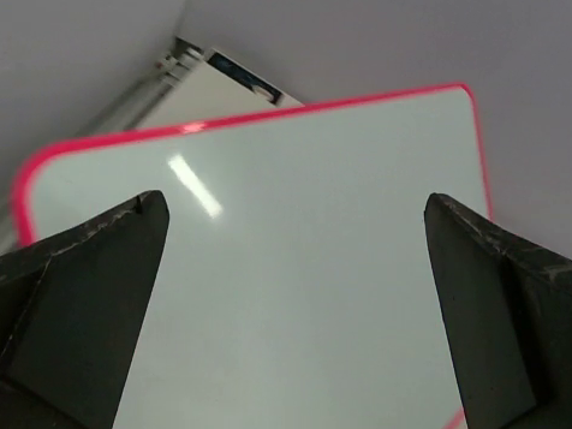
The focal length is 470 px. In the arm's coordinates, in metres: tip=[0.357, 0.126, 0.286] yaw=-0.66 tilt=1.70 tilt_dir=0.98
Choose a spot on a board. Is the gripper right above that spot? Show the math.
Board: at (297, 268)
Where the gripper would land: (160, 372)
Gap right in the image ≈ 0.068 m
Gap up in the image ≈ 0.076 m
Image right, in the arm's axes = (cos(yaw), sin(yaw)) = (cos(-0.66), sin(-0.66)) = (0.790, -0.613)
Image up, in the arm's axes = (-sin(yaw), cos(yaw)) = (0.613, 0.790)
Move = gap right * image right + gap up * image up = 0.068 * (0.790, -0.613) + 0.076 * (0.613, 0.790) = (0.100, 0.018) m
Target = tip + move = (0.357, 0.126) + (0.100, 0.018) = (0.457, 0.144) m
Length of the move = sqrt(0.100^2 + 0.018^2) = 0.102 m
Lined up (within 0.02 m)? 0.102 >= 0.02, so no
